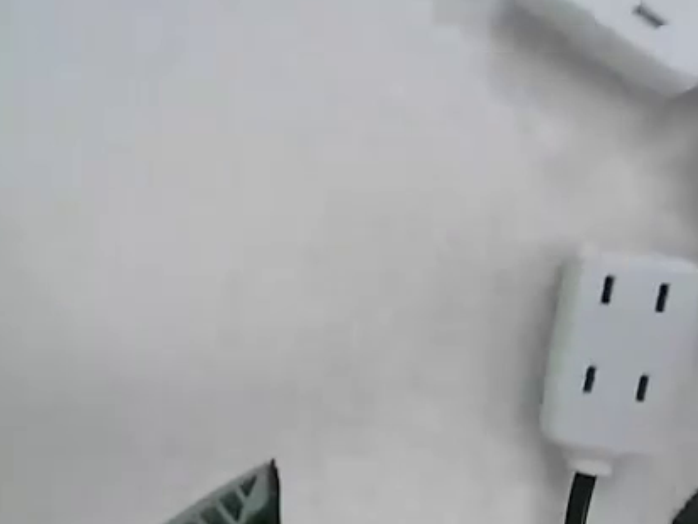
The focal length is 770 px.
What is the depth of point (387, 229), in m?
0.181
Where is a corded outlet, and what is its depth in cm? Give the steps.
Position in the image: (622, 352)
Opposite edges: (602, 460), (641, 256)
Size in the image = √((641 - 602)² + (460 - 256)²) = 208 px
Real size ≈ 4.9 cm
Depth = focal length × real size / size in the image = 770 × 4.9 / 208 = 18.1 cm
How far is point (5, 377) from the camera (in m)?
0.207
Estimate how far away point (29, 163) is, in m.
0.191
